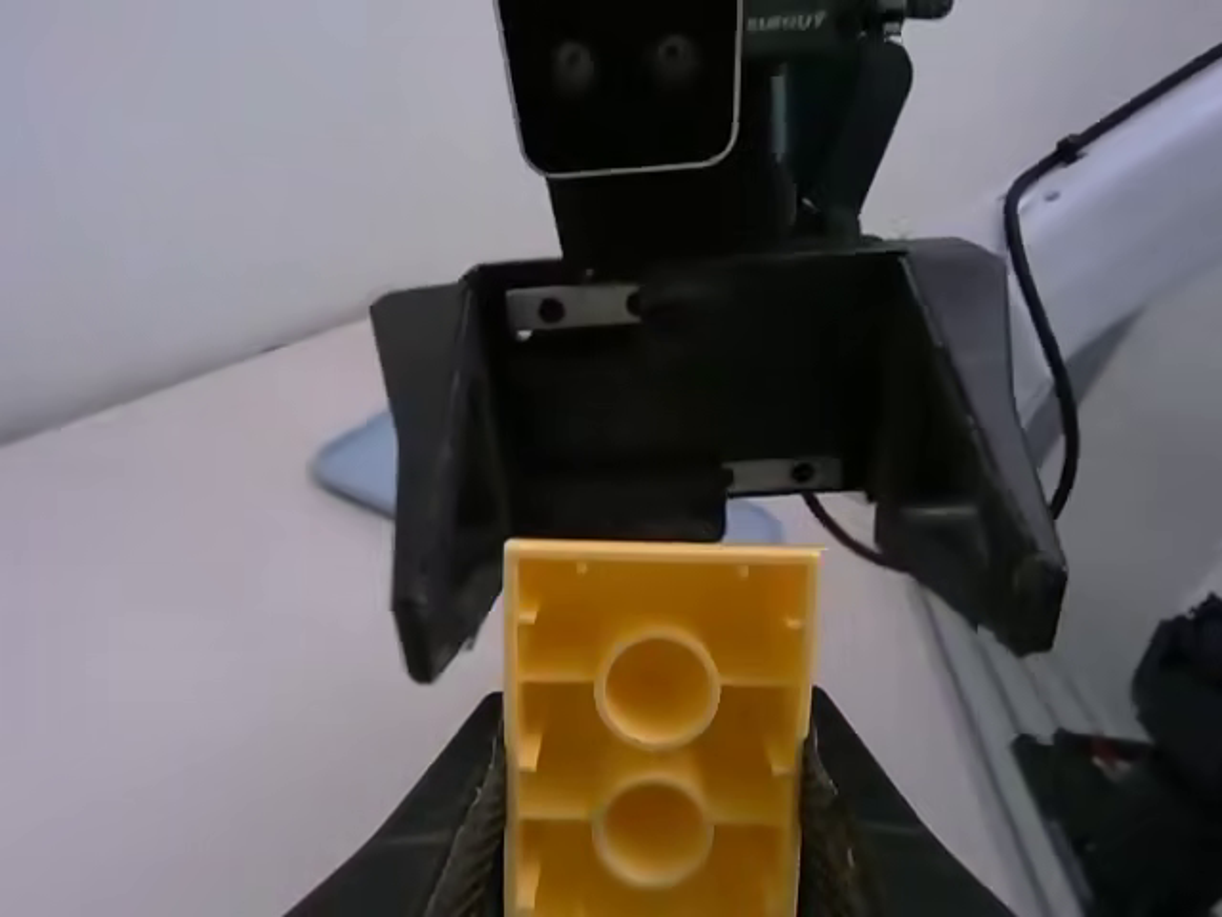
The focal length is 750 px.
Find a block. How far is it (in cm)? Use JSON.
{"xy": [659, 660], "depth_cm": 7.9}
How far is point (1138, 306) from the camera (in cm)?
24.8
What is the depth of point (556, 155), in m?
0.145
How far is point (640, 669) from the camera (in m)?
0.079
